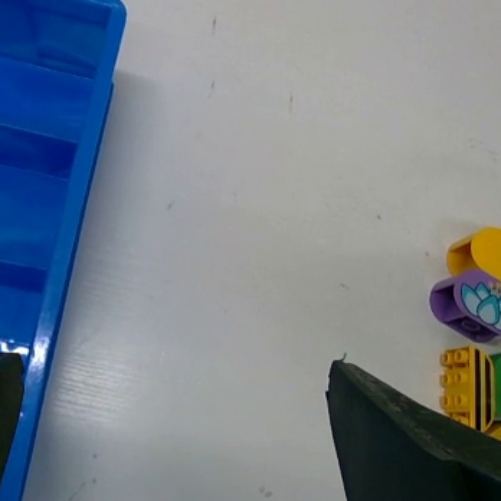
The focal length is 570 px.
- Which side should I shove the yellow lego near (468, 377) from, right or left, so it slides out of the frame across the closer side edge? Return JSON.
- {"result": "left"}
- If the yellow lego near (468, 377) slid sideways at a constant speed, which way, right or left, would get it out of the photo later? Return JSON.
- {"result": "left"}
